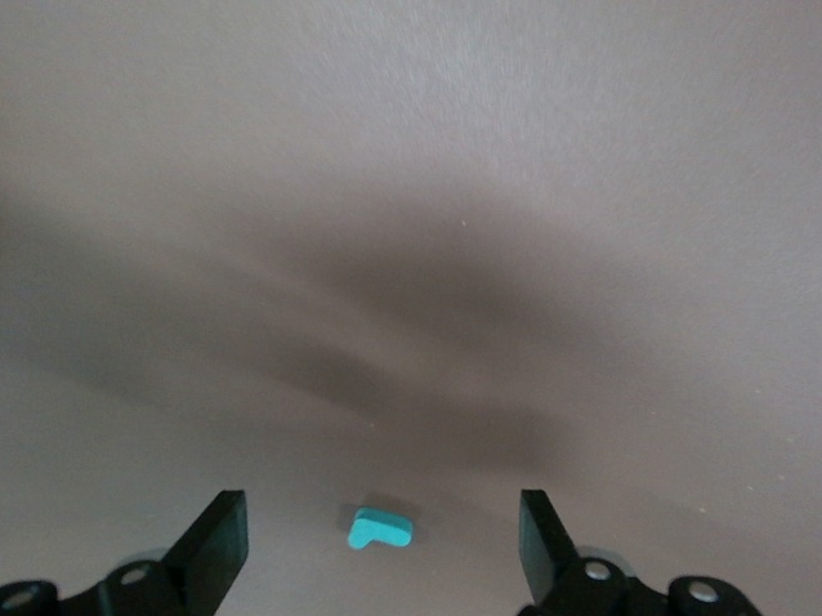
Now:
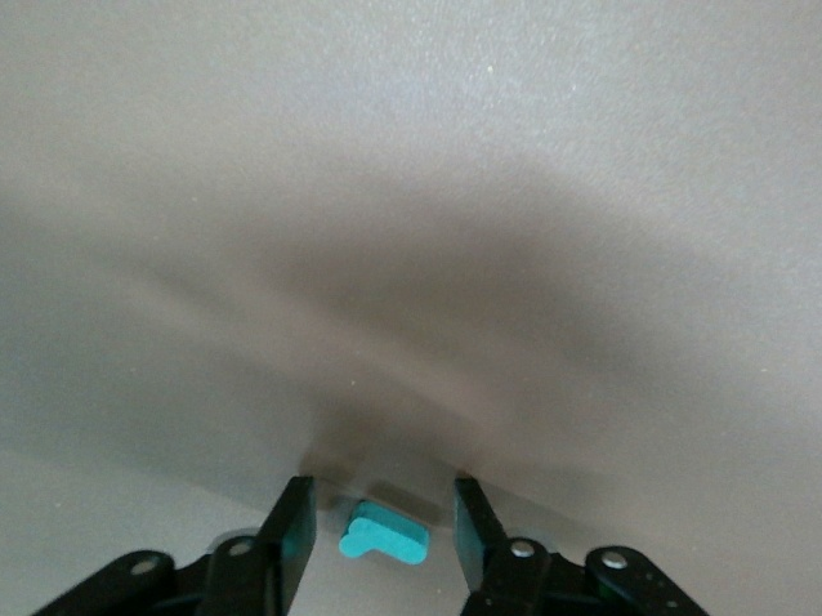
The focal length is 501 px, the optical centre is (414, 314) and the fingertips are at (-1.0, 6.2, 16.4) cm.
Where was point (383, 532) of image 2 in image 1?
[378, 527]
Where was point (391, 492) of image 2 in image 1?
[381, 497]
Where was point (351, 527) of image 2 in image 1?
[354, 526]
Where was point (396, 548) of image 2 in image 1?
[389, 537]
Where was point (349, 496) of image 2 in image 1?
[351, 503]
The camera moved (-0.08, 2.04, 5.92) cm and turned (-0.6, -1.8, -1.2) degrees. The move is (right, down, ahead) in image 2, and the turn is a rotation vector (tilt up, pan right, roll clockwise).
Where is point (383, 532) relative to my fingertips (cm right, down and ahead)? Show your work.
Same point in image 1: (378, 527)
Lens distortion: small, but there's too little parallax to triangulate reliably
Depth ≈ 15.2 cm
Right of the camera = (x − centre x) × depth ÷ focal length = (383 − 414) × 15.2 ÷ 501 = -0.9 cm
Down from the camera = (y − centre y) × depth ÷ focal length = (532 − 314) × 15.2 ÷ 501 = 6.6 cm
From the fingertips = (right, down, depth) − fingertips = (-0.9, 6.6, 15.2) − (-1.0, 6.2, 16.4) = (0.1, 0.4, -1.2) cm
If I closed now, would that point be between the fingertips? yes
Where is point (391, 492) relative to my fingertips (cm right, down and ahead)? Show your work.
Same point in image 1: (381, 497)
Lens distortion: small
Corrected for the turn = (381, 497) rotated by (0.6, 1.8, 1.2) degrees = (393, 490)
Parallax in x = 393 − 391 = 2 px, too small to triangulate
Depth ≈ 15.4 cm
Right of the camera = (x − centre x) × depth ÷ focal length = (391 − 414) × 15.4 ÷ 501 = -0.7 cm
Down from the camera = (y − centre y) × depth ÷ focal length = (492 − 314) × 15.4 ÷ 501 = 5.5 cm
From the fingertips = (right, down, depth) − fingertips = (-0.7, 5.5, 15.4) − (-1.0, 6.2, 16.4) = (0.3, -0.7, -1.0) cm
If I closed now, would that point be between the fingertips? yes
